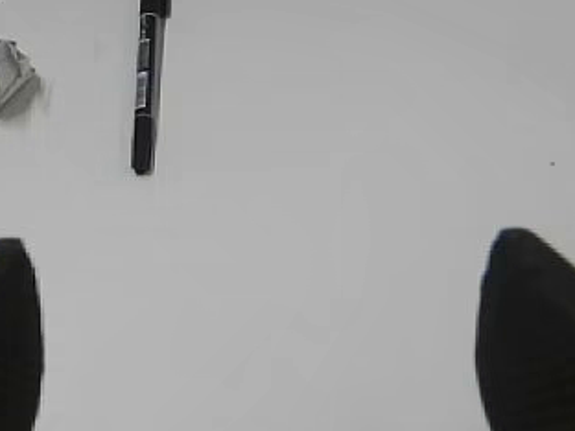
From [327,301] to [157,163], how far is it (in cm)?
9.8

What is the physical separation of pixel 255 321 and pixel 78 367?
0.228 feet

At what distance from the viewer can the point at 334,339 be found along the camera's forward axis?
0.361m

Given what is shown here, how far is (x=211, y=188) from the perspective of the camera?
0.394 m

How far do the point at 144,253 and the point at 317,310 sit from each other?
2.96 inches

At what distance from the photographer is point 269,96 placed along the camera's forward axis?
1.384ft

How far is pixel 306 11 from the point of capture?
17.81 inches

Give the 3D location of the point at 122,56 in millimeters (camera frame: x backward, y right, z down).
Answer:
(-432, -80, -77)

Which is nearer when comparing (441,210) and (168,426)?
(168,426)

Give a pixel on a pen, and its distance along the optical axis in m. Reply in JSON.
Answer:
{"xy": [144, 61], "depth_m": 0.420}

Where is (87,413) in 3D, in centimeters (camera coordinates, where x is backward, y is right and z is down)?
(-34.2, -7.3, 7.2)

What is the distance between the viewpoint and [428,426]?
34.5 cm

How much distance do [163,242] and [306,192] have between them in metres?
0.066

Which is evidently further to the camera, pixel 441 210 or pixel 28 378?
pixel 441 210

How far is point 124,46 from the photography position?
1.427ft

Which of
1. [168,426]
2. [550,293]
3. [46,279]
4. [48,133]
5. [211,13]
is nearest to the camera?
[550,293]

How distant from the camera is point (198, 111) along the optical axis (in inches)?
16.36

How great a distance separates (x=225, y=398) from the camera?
347 millimetres
